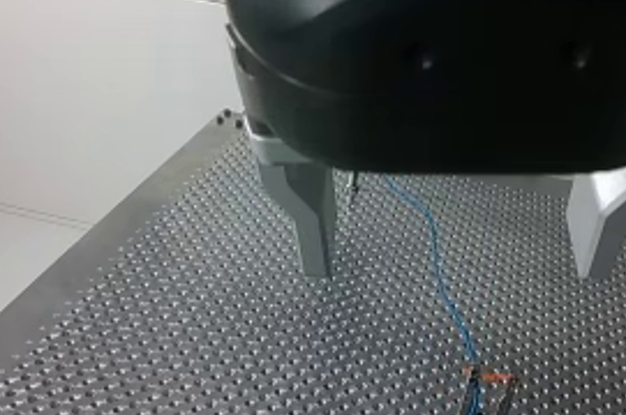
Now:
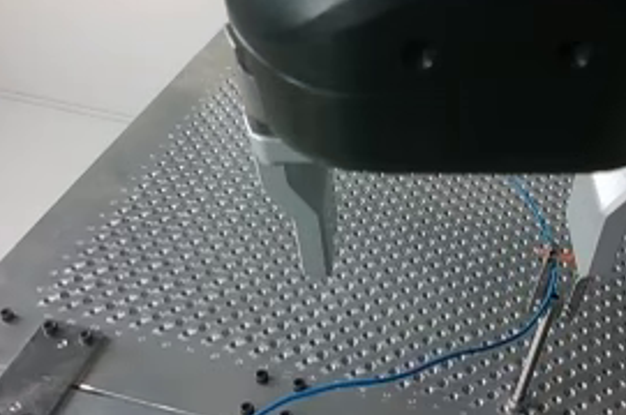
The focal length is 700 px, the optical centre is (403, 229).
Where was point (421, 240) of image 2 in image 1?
[364, 353]
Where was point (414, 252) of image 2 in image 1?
[356, 366]
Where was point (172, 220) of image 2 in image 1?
[112, 333]
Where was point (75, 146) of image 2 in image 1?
[37, 253]
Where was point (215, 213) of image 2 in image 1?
[158, 326]
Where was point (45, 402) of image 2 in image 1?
out of view
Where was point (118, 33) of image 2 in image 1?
[90, 145]
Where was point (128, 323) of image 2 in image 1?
out of view
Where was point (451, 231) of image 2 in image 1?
[393, 347]
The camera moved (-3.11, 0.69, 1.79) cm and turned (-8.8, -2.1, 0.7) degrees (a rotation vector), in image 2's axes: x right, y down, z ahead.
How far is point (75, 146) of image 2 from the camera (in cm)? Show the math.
Same point in image 1: (37, 253)
Lens distortion: small
With the camera's turn undone = (37, 253) rotated by (8.8, 2.1, -0.7) degrees = (67, 150)
Shift in x = 67 - 75 = -8 px, too small to triangulate
Depth ≈ 183.1 cm
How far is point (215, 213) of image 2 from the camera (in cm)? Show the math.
Same point in image 1: (158, 326)
Lens distortion: small
With the camera's turn undone = (158, 326) rotated by (8.8, 2.1, -0.7) degrees = (189, 220)
Shift in x = 189 - 215 = -26 px
Pixels from centre = 189 - 403 = -214 px
Depth = (focal length × move right - pixels from centre × move ahead) / shift = (700 × (-3.11) - (-214) × 1.79) / (-26) = (-2177 - (-383.06)) / (-26) = -1793.94 / (-26) = 69.0 cm
